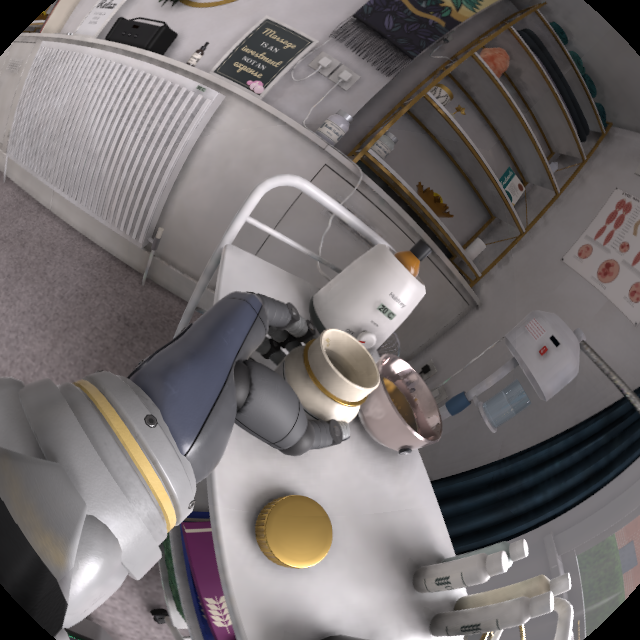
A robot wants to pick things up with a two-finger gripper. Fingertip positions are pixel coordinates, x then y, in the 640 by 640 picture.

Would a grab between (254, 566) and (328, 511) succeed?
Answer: Yes

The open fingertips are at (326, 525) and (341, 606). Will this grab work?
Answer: No

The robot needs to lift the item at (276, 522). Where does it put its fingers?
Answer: [[287, 485], [297, 579]]

